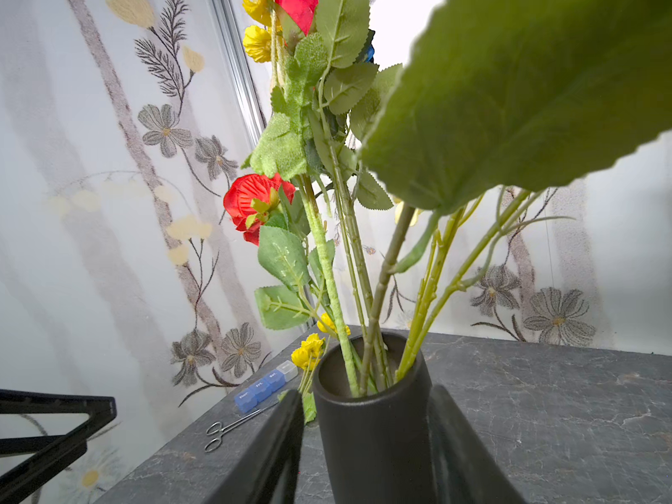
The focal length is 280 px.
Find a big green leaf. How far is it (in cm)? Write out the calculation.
Pixel: (283, 312)
Endpoints: (260, 312), (300, 300)
Span in the image = sqrt((300 - 260)**2 + (312 - 300)**2) = 42 px
Real span ~ 3.0 cm
Distance = focal length * real span / span in the image = 280 * 3.0 / 42 = 20.0 cm
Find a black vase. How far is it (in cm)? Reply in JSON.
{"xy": [375, 439], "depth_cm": 15.4}
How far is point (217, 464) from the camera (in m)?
0.43
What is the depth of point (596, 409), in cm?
36.3
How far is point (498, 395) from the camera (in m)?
0.42
